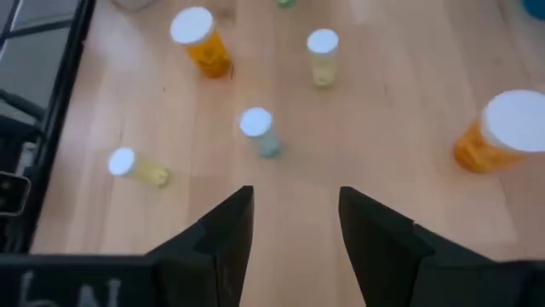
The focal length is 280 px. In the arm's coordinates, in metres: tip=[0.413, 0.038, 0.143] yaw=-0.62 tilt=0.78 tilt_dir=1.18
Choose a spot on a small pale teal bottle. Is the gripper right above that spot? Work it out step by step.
Small pale teal bottle: pixel (256, 119)
Where the gripper would land: (322, 238)
Error right in the image ≈ -0.044 m
Error up in the image ≈ 0.087 m
Image right, in the arm's axes = (cos(yaw), sin(yaw)) = (cos(-0.62), sin(-0.62)) = (0.814, -0.581)
Image up, in the arm's axes = (-sin(yaw), cos(yaw)) = (0.581, 0.814)
Move = error right × image right + error up × image up = -0.044 × (0.814, -0.581) + 0.087 × (0.581, 0.814) = (0.015, 0.096) m
Goal = tip + move = (0.413, 0.038) + (0.015, 0.096) = (0.428, 0.134) m
Length of the move = √(0.015² + 0.096²) = 0.097 m
Lined up (within 0.02 m)? 0.097 ≥ 0.02, so no
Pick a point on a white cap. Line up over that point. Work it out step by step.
White cap: pixel (513, 113)
Where the gripper would land: (322, 238)
Error right in the image ≈ 0.135 m
Error up in the image ≈ 0.071 m
Image right, in the arm's axes = (cos(yaw), sin(yaw)) = (cos(-0.62), sin(-0.62)) = (0.814, -0.581)
Image up, in the arm's axes = (-sin(yaw), cos(yaw)) = (0.581, 0.814)
Move = error right × image right + error up × image up = 0.135 × (0.814, -0.581) + 0.071 × (0.581, 0.814) = (0.151, -0.021) m
Goal = tip + move = (0.413, 0.038) + (0.151, -0.021) = (0.564, 0.017) m
Length of the move = √(0.151² + (-0.021)²) = 0.152 m
Already lined up (within 0.02 m)? 0.152 ≥ 0.02, so no
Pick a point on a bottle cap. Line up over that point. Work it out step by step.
Bottle cap: pixel (322, 41)
Where the gripper would land: (322, 238)
Error right in the image ≈ 0.015 m
Error up in the image ≈ 0.157 m
Image right, in the arm's axes = (cos(yaw), sin(yaw)) = (cos(-0.62), sin(-0.62)) = (0.814, -0.581)
Image up, in the arm's axes = (-sin(yaw), cos(yaw)) = (0.581, 0.814)
Move = error right × image right + error up × image up = 0.015 × (0.814, -0.581) + 0.157 × (0.581, 0.814) = (0.103, 0.119) m
Goal = tip + move = (0.413, 0.038) + (0.103, 0.119) = (0.516, 0.157) m
Length of the move = √(0.103² + 0.119²) = 0.157 m
Already lined up (within 0.02 m)? 0.157 ≥ 0.02, so no
